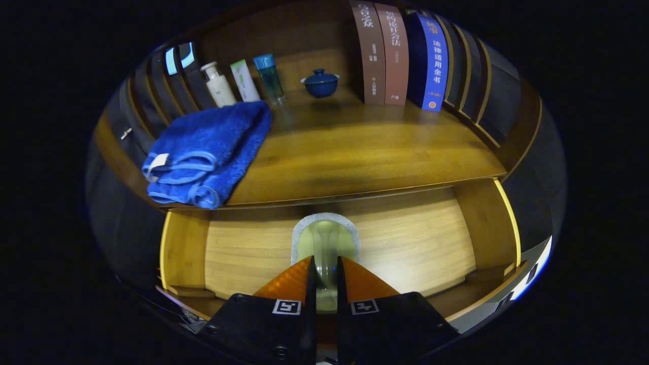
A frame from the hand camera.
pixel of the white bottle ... <218, 85>
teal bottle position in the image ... <268, 78>
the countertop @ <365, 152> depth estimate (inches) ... 6.9
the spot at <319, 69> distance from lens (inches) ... 9.0
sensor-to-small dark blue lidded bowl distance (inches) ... 9.2
